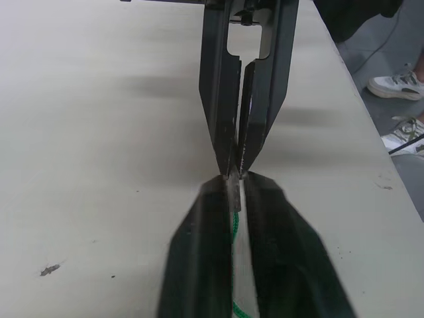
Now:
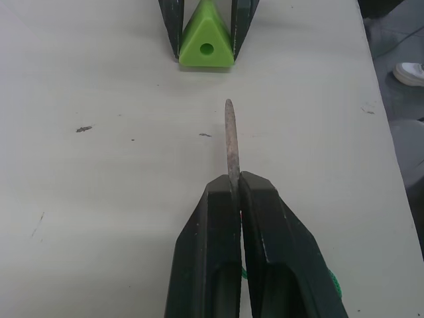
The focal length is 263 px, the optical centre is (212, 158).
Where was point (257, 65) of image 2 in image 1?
hidden
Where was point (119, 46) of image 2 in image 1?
[88, 146]
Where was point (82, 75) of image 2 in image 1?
[45, 192]
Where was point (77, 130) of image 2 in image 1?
[41, 273]
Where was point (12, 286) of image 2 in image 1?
out of view
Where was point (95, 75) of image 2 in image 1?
[61, 190]
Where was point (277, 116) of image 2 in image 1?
hidden
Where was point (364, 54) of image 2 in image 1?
[362, 114]
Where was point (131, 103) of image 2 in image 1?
[108, 223]
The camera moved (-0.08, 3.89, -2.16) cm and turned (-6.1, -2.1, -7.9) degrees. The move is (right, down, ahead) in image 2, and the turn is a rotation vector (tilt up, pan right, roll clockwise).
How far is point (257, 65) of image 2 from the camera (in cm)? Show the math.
Same point in image 1: hidden, so can't triangulate
Depth by eye ≈ 15.8 cm
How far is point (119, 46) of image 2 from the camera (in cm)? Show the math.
Same point in image 1: (88, 146)
Lens distortion: small
With the camera's turn undone = (88, 146) rotated by (6.1, 2.1, 7.9) degrees = (103, 102)
Parallax in y = 102 - 46 = 56 px
Pixels from centre = 102 - 158 = -56 px
Depth = (focal length · move down - pixels from centre · move ahead) / parallax = (263 · 3.89 - (-56) · (-2.16)) / 56 = (1023.07 - 120.96) / 56 = 902.11 / 56 = 16.1 cm
